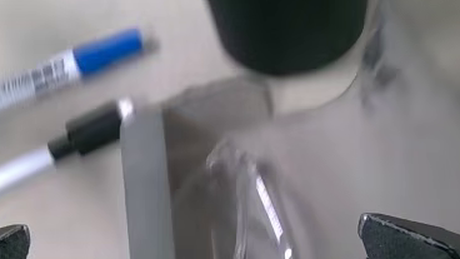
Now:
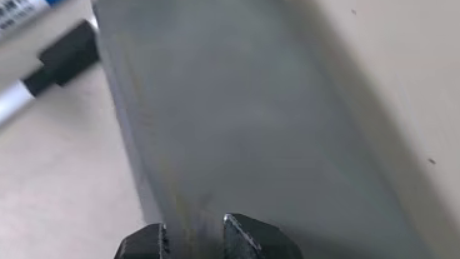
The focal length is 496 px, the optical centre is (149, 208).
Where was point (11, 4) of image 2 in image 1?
[49, 70]
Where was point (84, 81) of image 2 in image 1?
[105, 156]
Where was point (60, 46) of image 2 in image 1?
[87, 122]
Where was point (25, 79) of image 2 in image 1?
[50, 144]
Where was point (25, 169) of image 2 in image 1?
[37, 228]
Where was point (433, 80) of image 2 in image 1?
hidden
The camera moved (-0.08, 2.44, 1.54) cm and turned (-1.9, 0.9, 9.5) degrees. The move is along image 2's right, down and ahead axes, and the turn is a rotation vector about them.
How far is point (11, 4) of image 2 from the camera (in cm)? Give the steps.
In image 1: (49, 70)
Lens distortion: small
Without the rotation = (49, 70) rotated by (1.9, -0.9, -9.5) degrees = (17, 71)
Disparity in y = 71 - 4 = 67 px
Pixels from centre = 71 - 208 = -137 px
Depth = (focal length * move down - pixels from centre * move ahead) / disparity = (496 * 2.44 - (-137) * 1.54) / 67 = (1210.24 - (-210.98)) / 67 = 1421.22 / 67 = 21.2 cm
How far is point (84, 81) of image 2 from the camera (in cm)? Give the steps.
In image 1: (105, 156)
Lens distortion: small
Without the rotation = (105, 156) rotated by (1.9, -0.9, -9.5) degrees = (88, 148)
Disparity in y = 148 - 81 = 67 px
Pixels from centre = 148 - 208 = -60 px
Depth = (focal length * move down - pixels from centre * move ahead) / disparity = (496 * 2.44 - (-60) * 1.54) / 67 = (1210.24 - (-92.4)) / 67 = 1302.64 / 67 = 19.4 cm
